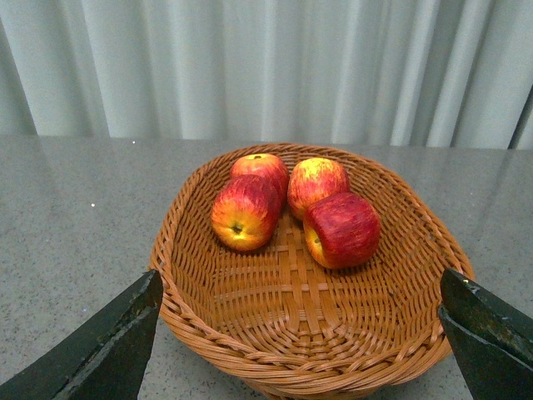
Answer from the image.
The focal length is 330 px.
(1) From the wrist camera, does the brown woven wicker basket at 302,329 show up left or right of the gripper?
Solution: right
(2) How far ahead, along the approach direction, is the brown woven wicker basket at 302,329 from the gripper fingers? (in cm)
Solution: 9.7
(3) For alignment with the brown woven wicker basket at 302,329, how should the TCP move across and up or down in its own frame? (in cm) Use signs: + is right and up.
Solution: [+2.0, -14.3]
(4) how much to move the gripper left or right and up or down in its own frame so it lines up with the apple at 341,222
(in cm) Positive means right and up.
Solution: [+5.6, -8.6]
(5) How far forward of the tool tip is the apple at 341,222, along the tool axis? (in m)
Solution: 0.161
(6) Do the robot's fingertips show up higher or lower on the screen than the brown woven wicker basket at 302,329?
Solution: higher
